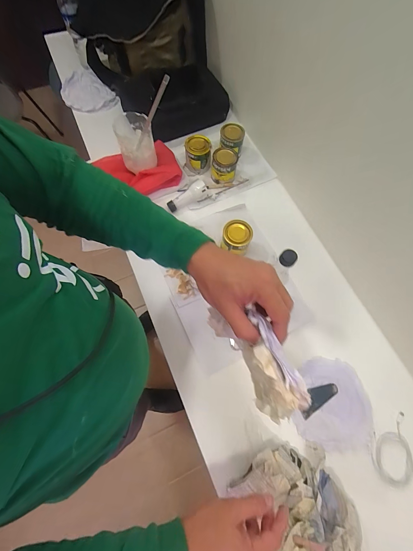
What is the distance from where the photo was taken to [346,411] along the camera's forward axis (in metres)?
0.55

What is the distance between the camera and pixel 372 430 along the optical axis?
532 mm

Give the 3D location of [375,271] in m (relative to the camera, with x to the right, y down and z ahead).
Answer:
(0.674, -0.016, 1.012)

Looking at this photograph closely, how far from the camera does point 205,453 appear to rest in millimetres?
536

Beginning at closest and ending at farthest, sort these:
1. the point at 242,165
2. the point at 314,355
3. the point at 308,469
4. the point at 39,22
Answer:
the point at 308,469 → the point at 314,355 → the point at 242,165 → the point at 39,22

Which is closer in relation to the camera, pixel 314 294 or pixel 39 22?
pixel 314 294

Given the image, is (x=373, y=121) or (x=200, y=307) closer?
(x=200, y=307)

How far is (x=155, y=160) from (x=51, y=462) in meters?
0.70

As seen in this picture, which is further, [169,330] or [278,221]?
[278,221]

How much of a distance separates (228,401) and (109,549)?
0.30m

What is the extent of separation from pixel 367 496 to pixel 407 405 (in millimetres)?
203

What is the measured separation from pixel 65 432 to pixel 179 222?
0.878 ft

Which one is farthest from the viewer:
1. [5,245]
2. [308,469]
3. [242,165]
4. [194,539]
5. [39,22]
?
[39,22]

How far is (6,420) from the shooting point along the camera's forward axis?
19.9cm

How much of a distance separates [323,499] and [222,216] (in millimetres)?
644

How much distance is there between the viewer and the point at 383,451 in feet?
1.74

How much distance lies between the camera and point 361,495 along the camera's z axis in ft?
1.69

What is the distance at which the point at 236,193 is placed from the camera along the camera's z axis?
0.74 m

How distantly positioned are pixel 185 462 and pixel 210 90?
5.108 ft

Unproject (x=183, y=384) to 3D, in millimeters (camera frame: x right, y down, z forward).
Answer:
(-50, 241, 577)

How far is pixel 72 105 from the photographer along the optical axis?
2.775 ft

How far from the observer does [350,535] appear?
1.512 feet

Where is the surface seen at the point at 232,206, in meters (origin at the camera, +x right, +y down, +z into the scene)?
(0.075, -0.197, 0.728)
